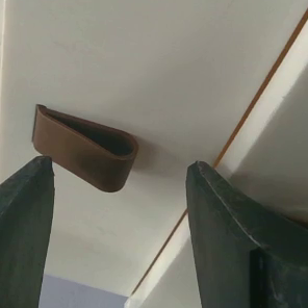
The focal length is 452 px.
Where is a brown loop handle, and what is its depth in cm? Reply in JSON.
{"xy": [87, 148], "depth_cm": 14.6}
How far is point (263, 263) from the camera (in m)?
0.067
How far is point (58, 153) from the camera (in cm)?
15.3
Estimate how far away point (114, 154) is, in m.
0.144
